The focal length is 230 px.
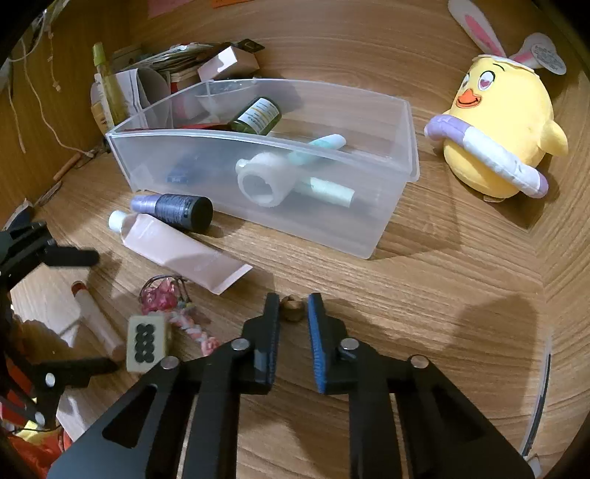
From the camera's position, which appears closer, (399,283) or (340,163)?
(340,163)

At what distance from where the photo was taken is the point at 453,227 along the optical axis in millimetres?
166

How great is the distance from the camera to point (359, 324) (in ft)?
0.40

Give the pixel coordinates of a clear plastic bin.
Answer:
(390,206)

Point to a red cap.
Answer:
[78, 287]

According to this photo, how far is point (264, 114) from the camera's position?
201 millimetres

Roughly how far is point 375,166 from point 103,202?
289mm

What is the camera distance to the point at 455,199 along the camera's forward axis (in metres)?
0.19

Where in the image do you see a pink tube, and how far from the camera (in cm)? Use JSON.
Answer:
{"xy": [181, 251], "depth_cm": 13.1}

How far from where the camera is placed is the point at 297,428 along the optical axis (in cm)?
8.5

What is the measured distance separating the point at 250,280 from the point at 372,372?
96 millimetres

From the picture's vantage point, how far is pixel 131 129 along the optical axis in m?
0.17

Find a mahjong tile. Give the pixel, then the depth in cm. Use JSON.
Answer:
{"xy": [146, 342], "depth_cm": 9.6}

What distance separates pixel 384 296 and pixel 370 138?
0.593ft

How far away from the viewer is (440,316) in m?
0.12

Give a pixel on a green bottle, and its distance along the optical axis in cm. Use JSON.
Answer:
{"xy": [256, 116], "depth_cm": 19.8}

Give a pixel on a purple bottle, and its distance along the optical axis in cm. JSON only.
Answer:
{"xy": [177, 210], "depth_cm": 14.9}

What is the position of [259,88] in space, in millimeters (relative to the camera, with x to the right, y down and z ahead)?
(-38, -185, 222)

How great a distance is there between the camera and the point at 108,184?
226mm

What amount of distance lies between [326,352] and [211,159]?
12.6 centimetres

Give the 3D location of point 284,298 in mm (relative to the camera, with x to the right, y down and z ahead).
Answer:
(-4, 32, 131)

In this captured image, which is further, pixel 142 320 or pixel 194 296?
pixel 194 296

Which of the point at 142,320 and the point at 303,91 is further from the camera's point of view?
the point at 303,91
